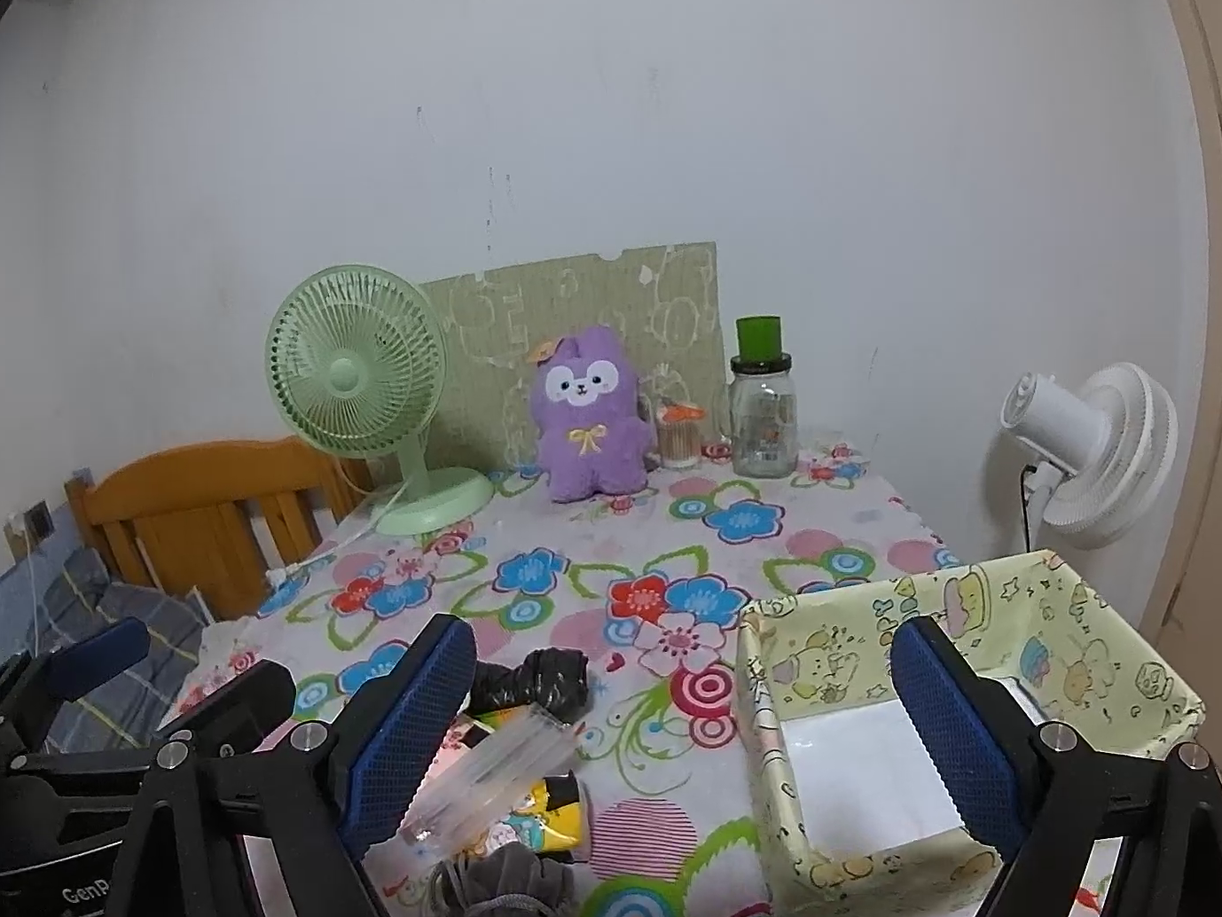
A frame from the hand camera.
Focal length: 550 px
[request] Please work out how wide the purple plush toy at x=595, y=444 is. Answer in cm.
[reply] That'd be about 12.4 centimetres.
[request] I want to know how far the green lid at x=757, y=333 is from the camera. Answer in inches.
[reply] Roughly 23.4 inches from the viewpoint.
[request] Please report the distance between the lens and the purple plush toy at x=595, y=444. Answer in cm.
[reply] Estimated at 62.7 centimetres.
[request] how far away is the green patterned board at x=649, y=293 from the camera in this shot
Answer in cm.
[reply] 70.2 centimetres.
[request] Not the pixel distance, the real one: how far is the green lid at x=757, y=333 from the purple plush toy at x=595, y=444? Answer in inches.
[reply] Straight line: 8.9 inches.
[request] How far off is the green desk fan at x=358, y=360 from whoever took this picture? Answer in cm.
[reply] I'd say 47.9 centimetres.
